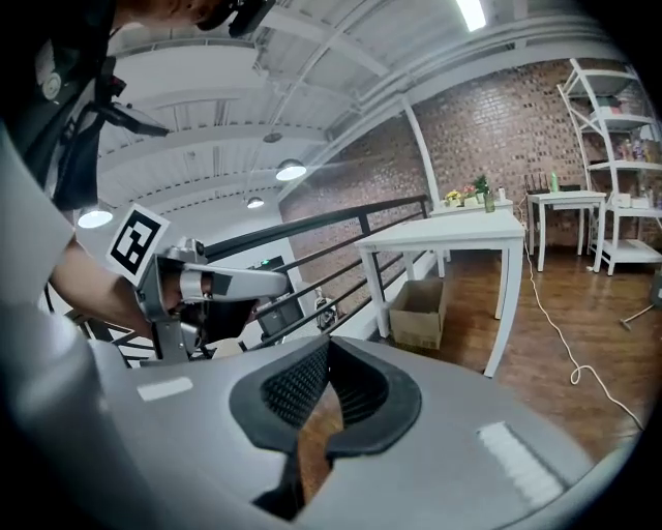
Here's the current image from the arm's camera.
* **the surface at (455, 267) depth estimate (metres):** 1.6
* **the surface at (427, 185) distance from viewpoint (metres):** 2.0
* **camera range gap the surface at (361, 145) over the surface at (371, 281) (metres):** 1.5
* **the surface at (264, 120) distance from viewpoint (metres):** 2.0
* **the surface at (226, 168) range from camera (metres):** 2.9
